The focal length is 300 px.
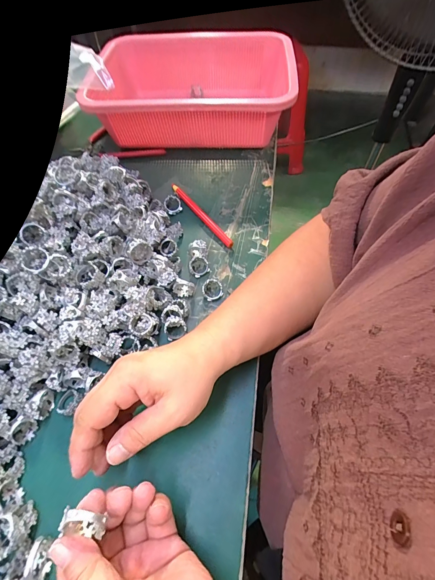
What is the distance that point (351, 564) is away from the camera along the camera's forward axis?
0.488 feet

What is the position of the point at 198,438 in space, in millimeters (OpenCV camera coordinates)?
(-17, 128, 258)

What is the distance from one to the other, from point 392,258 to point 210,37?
1.652ft

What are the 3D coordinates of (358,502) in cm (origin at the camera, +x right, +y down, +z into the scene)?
(7.5, 11.4, 16.1)

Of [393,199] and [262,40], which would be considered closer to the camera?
[393,199]

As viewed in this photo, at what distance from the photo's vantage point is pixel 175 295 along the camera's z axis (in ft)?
1.091

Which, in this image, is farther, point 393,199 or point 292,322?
point 292,322

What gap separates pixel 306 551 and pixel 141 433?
126mm

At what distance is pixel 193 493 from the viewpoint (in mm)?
240

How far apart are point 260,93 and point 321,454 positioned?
556mm

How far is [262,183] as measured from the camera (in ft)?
1.408

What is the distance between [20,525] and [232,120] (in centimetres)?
47.3

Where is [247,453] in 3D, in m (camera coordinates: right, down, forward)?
(0.025, 0.136, 0.251)

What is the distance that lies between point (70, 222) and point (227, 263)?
17.7cm

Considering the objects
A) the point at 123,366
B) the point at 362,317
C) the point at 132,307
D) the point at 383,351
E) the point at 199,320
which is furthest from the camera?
the point at 199,320

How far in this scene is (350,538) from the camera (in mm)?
156

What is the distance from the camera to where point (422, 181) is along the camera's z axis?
0.648ft

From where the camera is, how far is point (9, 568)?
20.8cm

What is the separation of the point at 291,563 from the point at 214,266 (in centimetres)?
26.5

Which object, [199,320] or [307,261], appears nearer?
[307,261]

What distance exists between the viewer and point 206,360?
0.229 m

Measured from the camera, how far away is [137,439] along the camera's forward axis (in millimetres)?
207

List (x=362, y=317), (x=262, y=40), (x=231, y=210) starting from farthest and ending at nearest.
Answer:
(x=262, y=40), (x=231, y=210), (x=362, y=317)
